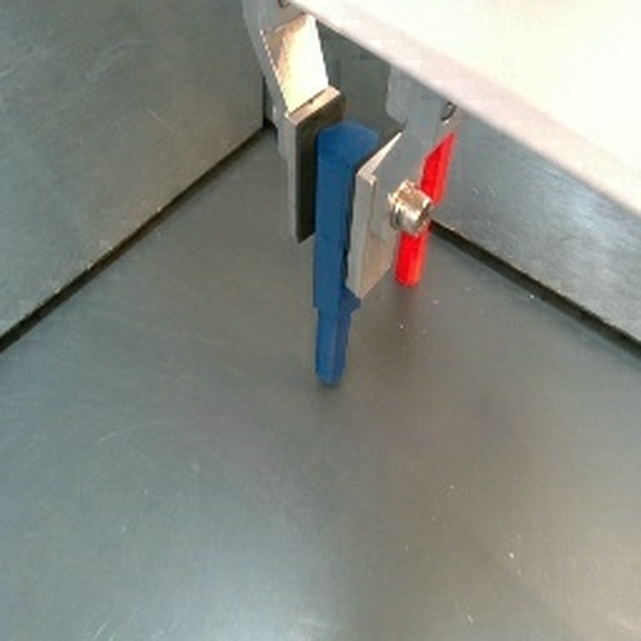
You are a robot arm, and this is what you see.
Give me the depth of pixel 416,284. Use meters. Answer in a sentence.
Relative to the camera, pixel 416,284 sits at a depth of 0.24 m.
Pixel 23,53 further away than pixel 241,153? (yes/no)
no
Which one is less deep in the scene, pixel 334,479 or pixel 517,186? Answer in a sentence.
Looking at pixel 334,479 and pixel 517,186, the camera sits closer to pixel 334,479.
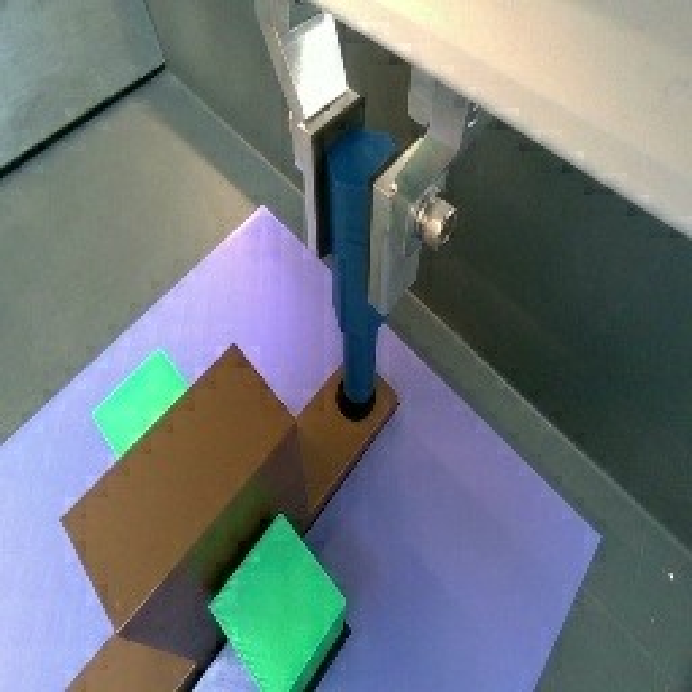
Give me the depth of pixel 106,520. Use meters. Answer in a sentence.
Relative to the camera, pixel 106,520 sits at a depth of 0.11 m.
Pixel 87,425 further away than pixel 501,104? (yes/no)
yes
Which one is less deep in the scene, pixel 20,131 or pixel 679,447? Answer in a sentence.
Looking at pixel 20,131 and pixel 679,447, the camera sits closer to pixel 679,447.
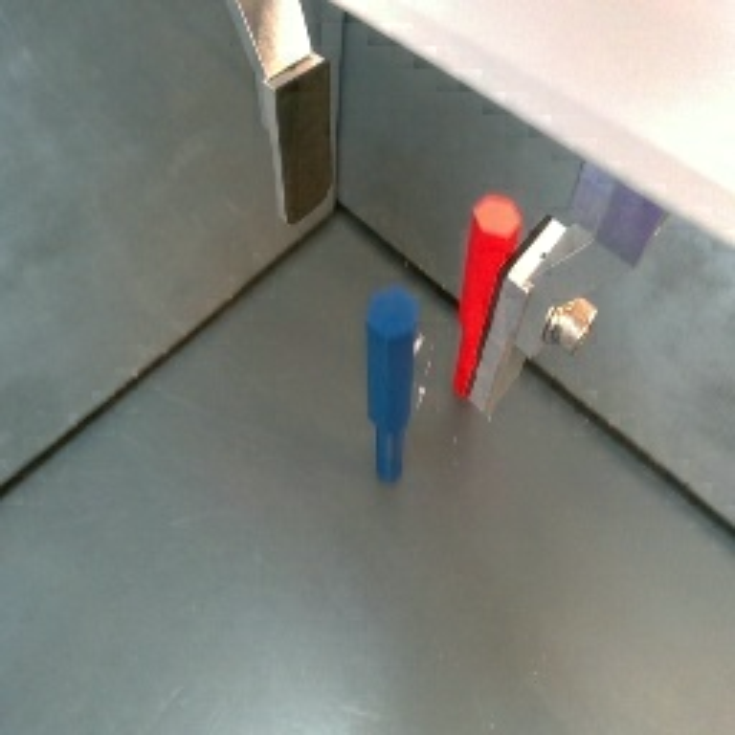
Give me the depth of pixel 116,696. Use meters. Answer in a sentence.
Relative to the camera, pixel 116,696 sits at a depth of 0.21 m.
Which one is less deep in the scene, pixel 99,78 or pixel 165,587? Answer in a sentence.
Looking at pixel 99,78 and pixel 165,587, the camera sits closer to pixel 165,587.
